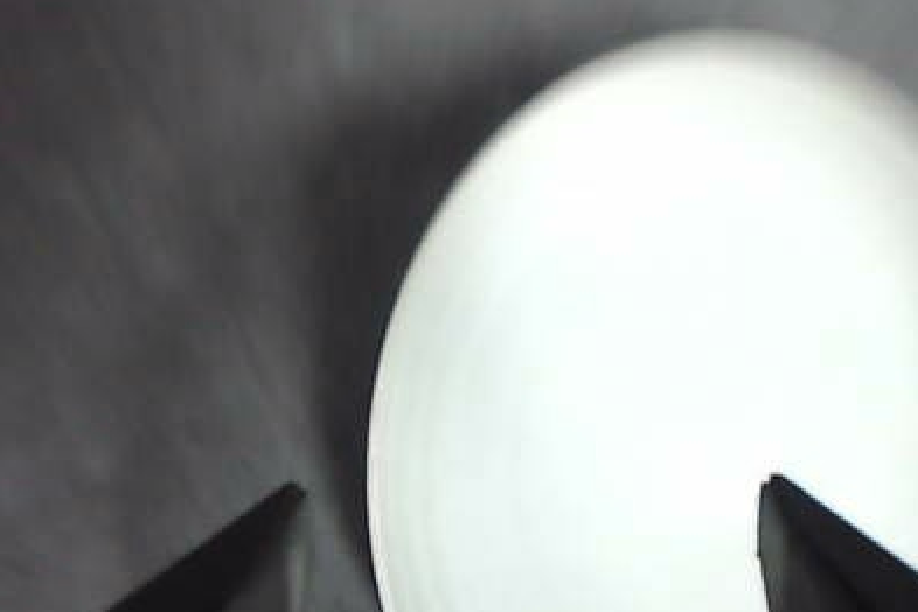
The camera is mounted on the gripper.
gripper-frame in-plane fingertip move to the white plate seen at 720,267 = Right by 4.7 centimetres, down by 3.0 centimetres.
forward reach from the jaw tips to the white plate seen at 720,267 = 15.7 centimetres.
